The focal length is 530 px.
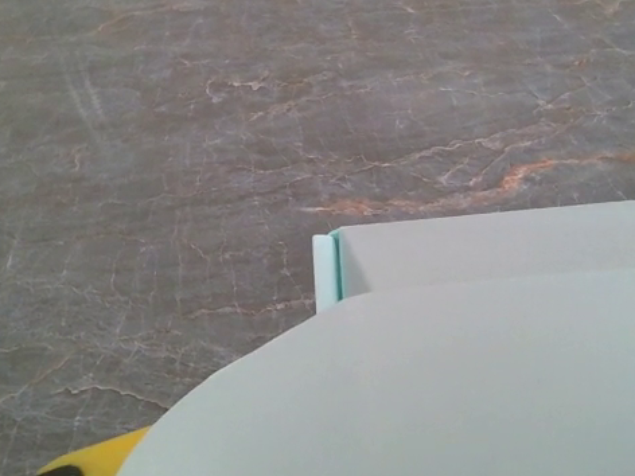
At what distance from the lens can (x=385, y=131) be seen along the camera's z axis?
0.28m

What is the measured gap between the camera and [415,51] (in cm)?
33.2

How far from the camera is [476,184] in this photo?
9.57 inches

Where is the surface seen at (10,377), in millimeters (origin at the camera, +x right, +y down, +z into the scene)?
(-112, 51, 197)

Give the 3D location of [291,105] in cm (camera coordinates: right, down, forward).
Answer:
(-1.5, -7.6, 30.3)

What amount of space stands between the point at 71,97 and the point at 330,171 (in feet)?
0.60

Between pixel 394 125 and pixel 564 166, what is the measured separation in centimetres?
8.7

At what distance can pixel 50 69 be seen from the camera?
14.12 inches

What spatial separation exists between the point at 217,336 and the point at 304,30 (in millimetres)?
249

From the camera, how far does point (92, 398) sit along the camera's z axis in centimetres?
18.8

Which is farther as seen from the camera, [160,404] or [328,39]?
[328,39]

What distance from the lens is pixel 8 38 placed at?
0.40 m

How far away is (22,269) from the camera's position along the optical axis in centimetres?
23.3

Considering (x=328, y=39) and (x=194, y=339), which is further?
(x=328, y=39)

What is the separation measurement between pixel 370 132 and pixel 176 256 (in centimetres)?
11.9

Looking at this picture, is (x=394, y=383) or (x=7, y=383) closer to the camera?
(x=394, y=383)

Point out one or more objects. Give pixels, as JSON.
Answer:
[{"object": "box", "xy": [513, 381]}]

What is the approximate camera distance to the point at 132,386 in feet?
0.62
